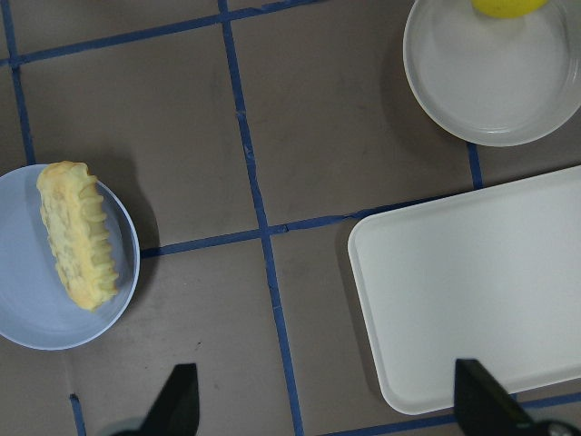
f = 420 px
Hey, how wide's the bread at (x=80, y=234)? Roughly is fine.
6 centimeters
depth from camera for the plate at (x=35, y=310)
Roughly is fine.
48 centimeters
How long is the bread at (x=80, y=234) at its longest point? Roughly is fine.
15 centimeters
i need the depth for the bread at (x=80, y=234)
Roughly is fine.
41 centimeters
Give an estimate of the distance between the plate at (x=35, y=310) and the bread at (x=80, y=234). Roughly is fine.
14 centimeters
